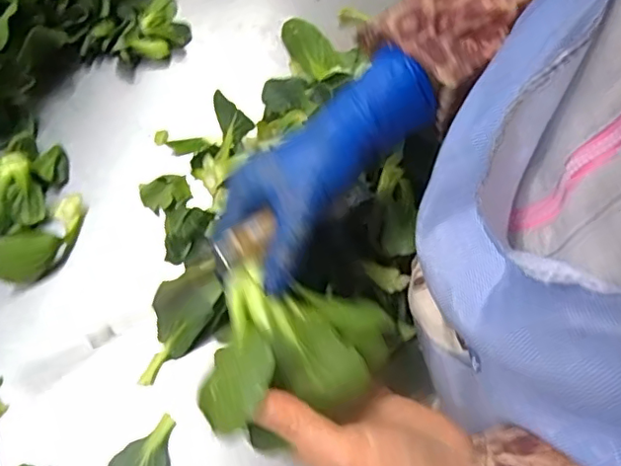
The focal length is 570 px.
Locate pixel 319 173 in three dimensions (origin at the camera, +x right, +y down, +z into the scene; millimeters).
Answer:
(6, -35, 324)

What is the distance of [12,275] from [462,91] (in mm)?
357

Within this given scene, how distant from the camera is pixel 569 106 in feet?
0.787

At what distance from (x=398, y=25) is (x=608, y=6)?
14.8 cm

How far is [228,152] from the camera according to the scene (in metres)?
0.482

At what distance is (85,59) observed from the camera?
551 mm

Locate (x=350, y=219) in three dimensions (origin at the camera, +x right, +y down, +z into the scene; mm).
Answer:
(31, -11, 425)

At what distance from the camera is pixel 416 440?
0.916 feet

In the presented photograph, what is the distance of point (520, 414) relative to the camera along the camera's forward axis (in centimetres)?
30.1

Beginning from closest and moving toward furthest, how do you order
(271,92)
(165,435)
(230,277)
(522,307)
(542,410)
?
1. (522,307)
2. (542,410)
3. (230,277)
4. (165,435)
5. (271,92)

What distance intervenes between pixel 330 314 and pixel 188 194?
221 mm

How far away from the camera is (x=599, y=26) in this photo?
21.3 centimetres

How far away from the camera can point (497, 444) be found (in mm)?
293

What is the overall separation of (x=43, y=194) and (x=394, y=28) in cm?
32.4

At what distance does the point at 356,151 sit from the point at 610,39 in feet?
0.499

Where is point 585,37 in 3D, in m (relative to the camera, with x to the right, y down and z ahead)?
(0.109, -0.078, 0.217)

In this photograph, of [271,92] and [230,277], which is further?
[271,92]

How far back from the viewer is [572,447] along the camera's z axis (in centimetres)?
26.9

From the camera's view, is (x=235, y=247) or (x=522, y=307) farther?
(x=235, y=247)

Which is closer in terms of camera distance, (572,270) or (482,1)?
(572,270)

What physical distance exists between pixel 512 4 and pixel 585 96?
0.450 feet

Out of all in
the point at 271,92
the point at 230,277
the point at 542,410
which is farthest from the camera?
the point at 271,92

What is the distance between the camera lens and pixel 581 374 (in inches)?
9.29
